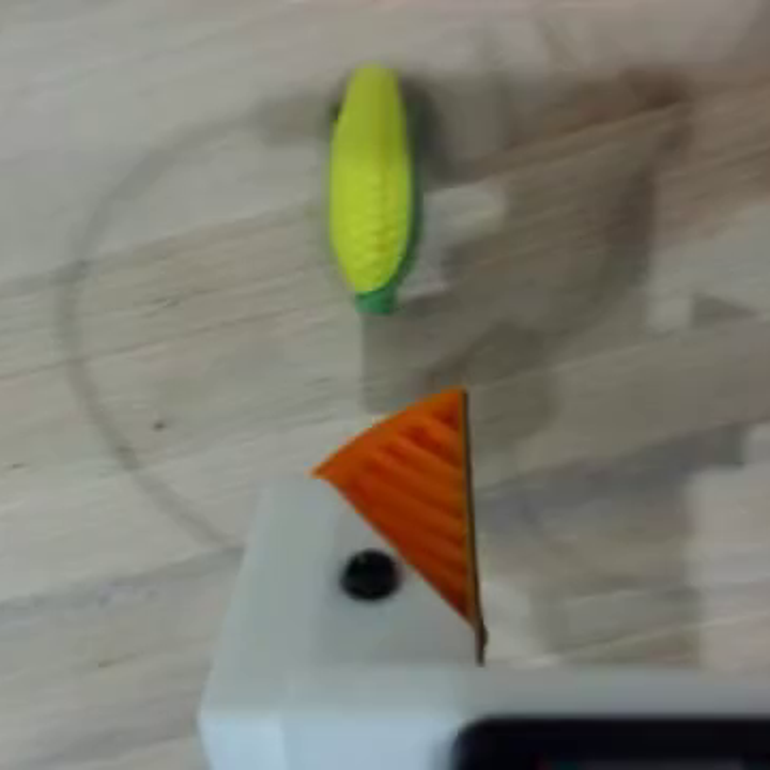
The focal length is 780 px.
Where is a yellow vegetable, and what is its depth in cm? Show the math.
Position in the image: (371, 180)
Endpoints: (376, 65), (376, 313)
Span in the image = 313 - 65 = 248 px
Physical span ≈ 9.2 cm
Distance = focal length × physical span / span in the image = 780 × 9.2 / 248 = 28.9 cm
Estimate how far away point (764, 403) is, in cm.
34.1
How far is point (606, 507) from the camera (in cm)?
35.2
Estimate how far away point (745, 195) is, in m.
0.319
